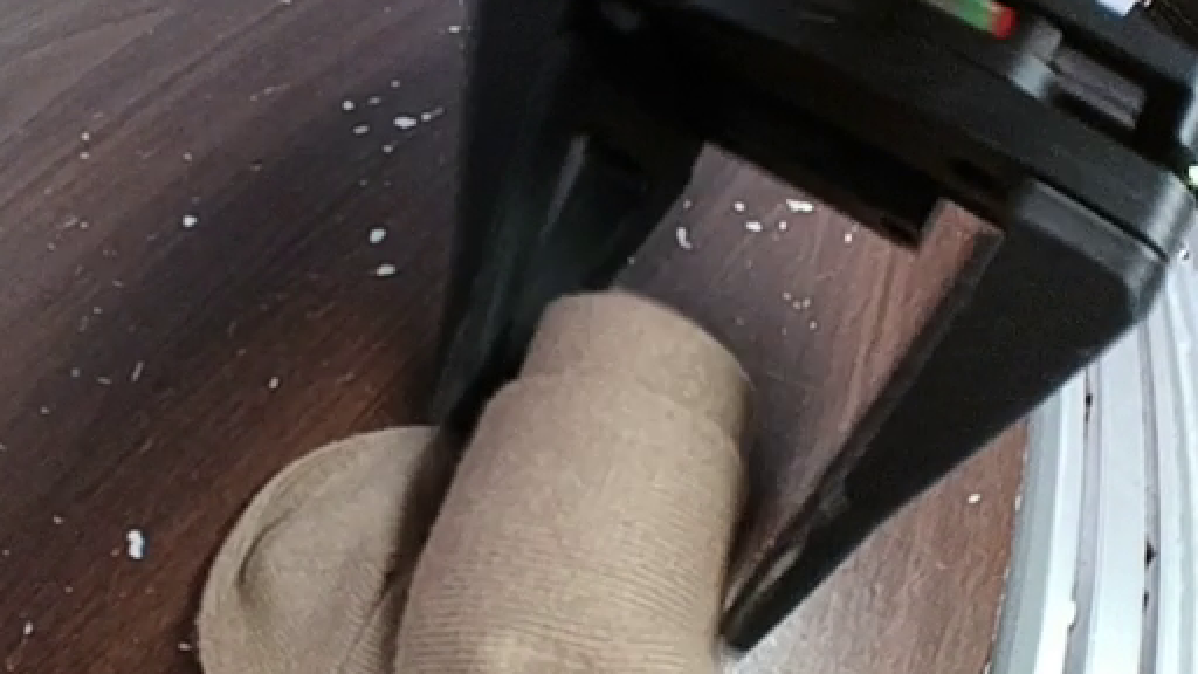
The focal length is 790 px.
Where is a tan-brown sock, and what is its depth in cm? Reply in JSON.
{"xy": [558, 626], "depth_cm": 8.6}
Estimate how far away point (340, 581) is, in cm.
11.4
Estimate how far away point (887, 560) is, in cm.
15.7
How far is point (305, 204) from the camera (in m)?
0.16
